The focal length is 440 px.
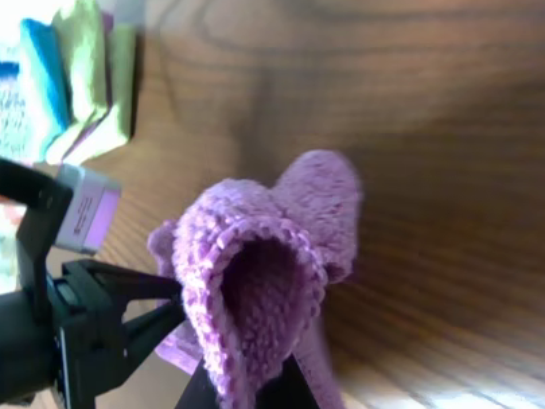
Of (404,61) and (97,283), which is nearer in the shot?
(404,61)

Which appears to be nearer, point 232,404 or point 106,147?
point 232,404

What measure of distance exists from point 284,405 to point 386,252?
0.14 m

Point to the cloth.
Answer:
[267, 257]

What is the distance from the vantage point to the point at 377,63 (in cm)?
20.8

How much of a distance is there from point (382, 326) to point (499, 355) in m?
0.05

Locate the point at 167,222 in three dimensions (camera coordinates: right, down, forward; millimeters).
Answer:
(-78, 13, 320)

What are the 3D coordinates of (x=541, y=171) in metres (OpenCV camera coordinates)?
(0.089, -0.011, 0.151)

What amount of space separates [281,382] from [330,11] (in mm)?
214

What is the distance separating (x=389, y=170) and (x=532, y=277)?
0.07 meters

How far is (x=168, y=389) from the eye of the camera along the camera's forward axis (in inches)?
12.70

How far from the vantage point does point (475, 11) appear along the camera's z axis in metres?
0.17

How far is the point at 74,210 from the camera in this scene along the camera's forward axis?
0.697ft

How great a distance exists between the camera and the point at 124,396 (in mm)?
381

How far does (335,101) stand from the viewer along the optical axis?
22.5cm

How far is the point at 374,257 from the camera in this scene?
0.20 metres

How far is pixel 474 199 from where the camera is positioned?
166 mm

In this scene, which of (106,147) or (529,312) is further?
(106,147)
